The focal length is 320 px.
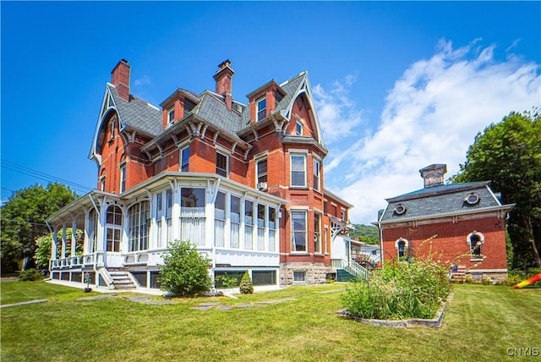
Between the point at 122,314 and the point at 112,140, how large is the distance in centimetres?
1716

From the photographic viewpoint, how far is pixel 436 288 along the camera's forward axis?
7938mm

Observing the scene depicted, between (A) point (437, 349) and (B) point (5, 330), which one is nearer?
(A) point (437, 349)

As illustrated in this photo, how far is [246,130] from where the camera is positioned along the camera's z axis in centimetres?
1942

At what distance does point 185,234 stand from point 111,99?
45.6ft

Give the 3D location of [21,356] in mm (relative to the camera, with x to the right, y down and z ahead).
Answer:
(-3557, 2506, 4637)

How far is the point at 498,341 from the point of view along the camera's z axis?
5.38 metres

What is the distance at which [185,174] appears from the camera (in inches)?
497

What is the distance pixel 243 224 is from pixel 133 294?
17.7 feet

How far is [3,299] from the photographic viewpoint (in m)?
10.6

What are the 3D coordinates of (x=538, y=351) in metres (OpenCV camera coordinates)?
(4.02, 2.55, 4.86)

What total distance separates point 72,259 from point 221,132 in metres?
11.4

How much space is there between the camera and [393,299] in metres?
6.72

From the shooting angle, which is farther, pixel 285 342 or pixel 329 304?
pixel 329 304

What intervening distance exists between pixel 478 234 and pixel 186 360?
2215 cm

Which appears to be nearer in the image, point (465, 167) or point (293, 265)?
point (293, 265)

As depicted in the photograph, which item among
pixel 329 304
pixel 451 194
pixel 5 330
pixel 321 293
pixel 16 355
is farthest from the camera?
pixel 451 194

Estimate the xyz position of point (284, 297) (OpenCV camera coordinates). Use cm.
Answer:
(48, 402, 1123)

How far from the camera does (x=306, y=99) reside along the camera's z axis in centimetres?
2147

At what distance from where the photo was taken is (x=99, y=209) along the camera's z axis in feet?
53.3

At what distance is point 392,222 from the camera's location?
2545 cm

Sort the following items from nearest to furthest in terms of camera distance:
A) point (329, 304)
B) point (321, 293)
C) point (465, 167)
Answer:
point (329, 304) → point (321, 293) → point (465, 167)

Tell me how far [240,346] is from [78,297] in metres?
8.65
